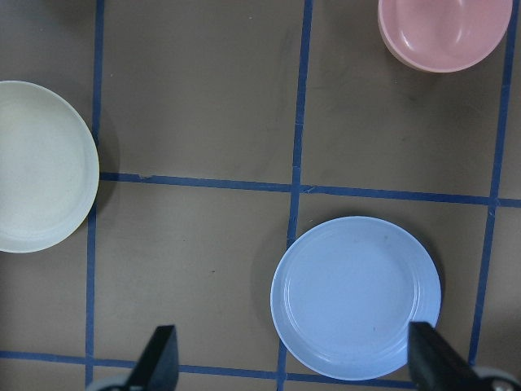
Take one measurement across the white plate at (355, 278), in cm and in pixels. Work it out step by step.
Actual size ~ 20.1 cm
Opposite edges: (303, 364), (403, 231)
Size in pixels = sqrt((403 - 303)**2 + (364 - 231)**2) = 166 px
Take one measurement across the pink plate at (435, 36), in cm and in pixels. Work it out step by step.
Actual size ~ 12.7 cm
Opposite edges: (382, 36), (502, 36)
Size in pixels = 502 - 382 = 120 px
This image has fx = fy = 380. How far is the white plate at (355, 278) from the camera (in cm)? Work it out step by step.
Depth = focal length * actual size / size in pixels = 380 * 20.1 / 166 = 46.0 cm
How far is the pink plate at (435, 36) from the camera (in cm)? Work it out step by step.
Depth = focal length * actual size / size in pixels = 380 * 12.7 / 120 = 40.2 cm
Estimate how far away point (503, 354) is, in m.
0.474
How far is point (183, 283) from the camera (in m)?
0.476
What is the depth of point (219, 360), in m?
0.484
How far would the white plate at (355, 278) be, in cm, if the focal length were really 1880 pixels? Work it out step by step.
Depth = focal length * actual size / size in pixels = 1880 * 20.1 / 166 = 227.6 cm
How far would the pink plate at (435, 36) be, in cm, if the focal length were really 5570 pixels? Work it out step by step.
Depth = focal length * actual size / size in pixels = 5570 * 12.7 / 120 = 589.5 cm
